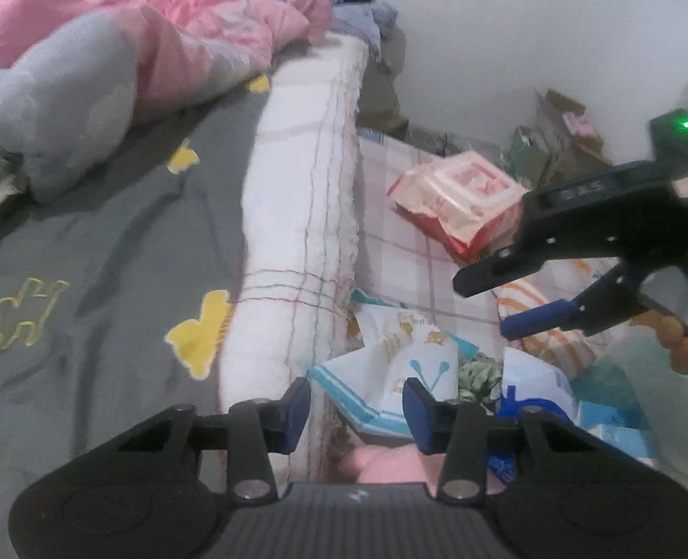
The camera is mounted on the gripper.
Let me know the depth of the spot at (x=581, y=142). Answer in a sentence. Measured from the camera, the spot at (x=581, y=142) is 132.2 cm away.
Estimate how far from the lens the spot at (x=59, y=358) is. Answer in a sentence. From where the picture was taken, the spot at (x=59, y=358) is about 17.0 cm away.
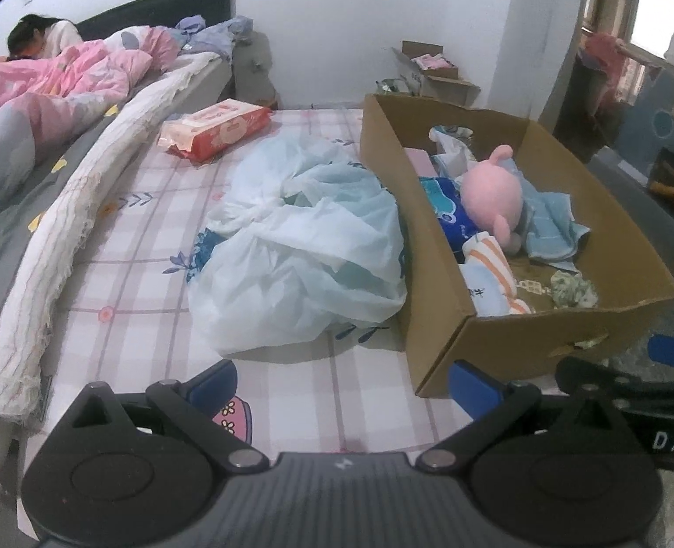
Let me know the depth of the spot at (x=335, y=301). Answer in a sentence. Measured from the camera, the spot at (x=335, y=301) is 23.3 cm away.
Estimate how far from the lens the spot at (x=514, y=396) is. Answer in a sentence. From where the picture was taken, the spot at (x=514, y=396) is about 8.1 cm away.
